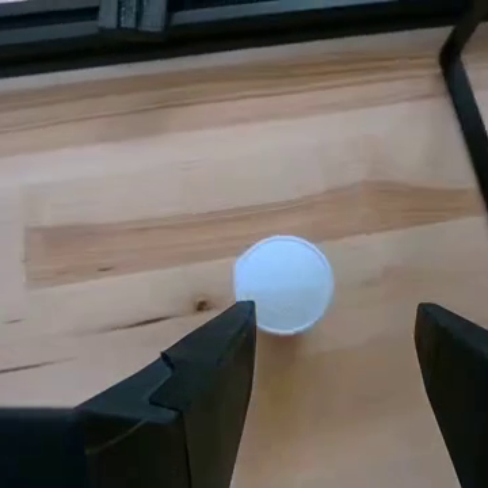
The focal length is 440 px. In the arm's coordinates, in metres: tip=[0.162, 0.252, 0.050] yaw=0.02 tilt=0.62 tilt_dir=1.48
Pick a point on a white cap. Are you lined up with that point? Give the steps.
White cap: pixel (283, 278)
Spot straight below the gripper: (316, 340)
Offset right in the picture ≈ -0.015 m
Offset up in the picture ≈ 0.012 m
Picture right, in the arm's axes = (cos(yaw), sin(yaw)) = (cos(0.02), sin(0.02)) = (1.000, 0.020)
Picture up, in the arm's axes = (-sin(yaw), cos(yaw)) = (-0.020, 1.000)
Move = offset right × picture right + offset up × picture up = -0.015 × (1.000, 0.020) + 0.012 × (-0.020, 1.000) = (-0.015, 0.012) m
New position = tip + move = (0.162, 0.252) + (-0.015, 0.012) = (0.147, 0.264) m
Length of the move = √((-0.015)² + 0.012²) = 0.019 m
Lined up (within 0.02 m)? 0.019 < 0.02, so yes
